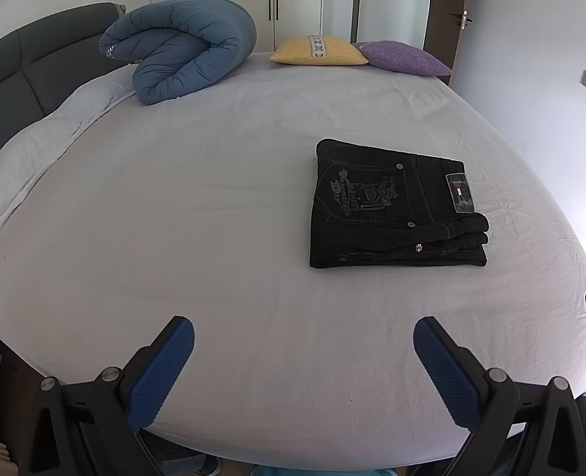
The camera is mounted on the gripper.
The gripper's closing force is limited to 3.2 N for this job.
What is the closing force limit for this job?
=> 3.2 N
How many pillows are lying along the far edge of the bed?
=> There are two pillows along the far edge.
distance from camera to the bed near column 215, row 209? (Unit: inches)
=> 20.7 inches.
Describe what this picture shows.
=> A gripper with two blue-padded fingers is held over a white-sheeted bed with folded black denim on it, and a rolled blue quilt and yellow and purple pillows towards the back.
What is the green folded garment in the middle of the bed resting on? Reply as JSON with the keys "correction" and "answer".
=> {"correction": "The folded garment is black, not green.", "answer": "It is resting on a white sheet."}
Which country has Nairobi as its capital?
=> Kenya
